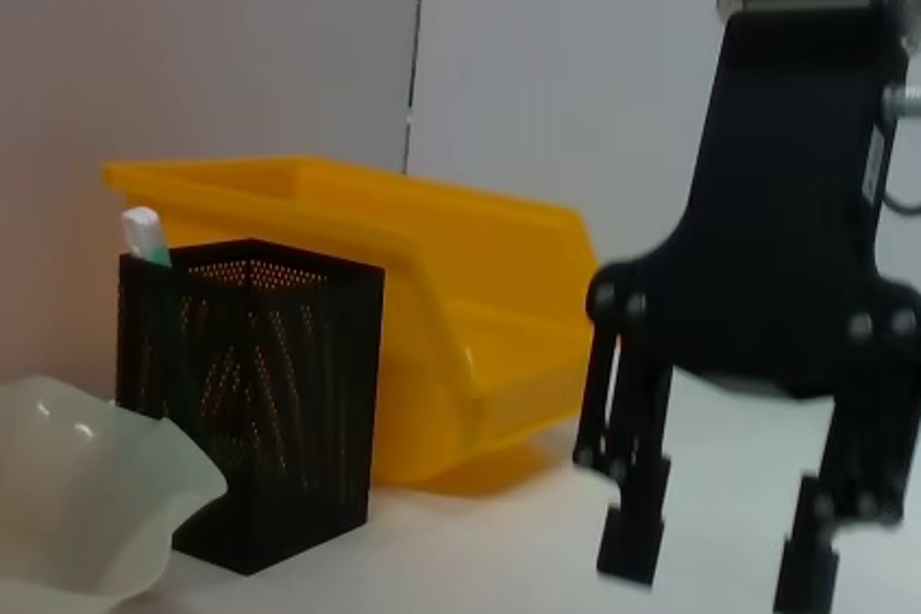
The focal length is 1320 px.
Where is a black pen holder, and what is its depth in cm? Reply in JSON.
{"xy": [251, 401], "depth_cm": 48.3}
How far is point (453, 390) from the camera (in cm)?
55.8
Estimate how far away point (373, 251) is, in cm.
56.1
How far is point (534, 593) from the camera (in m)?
0.508
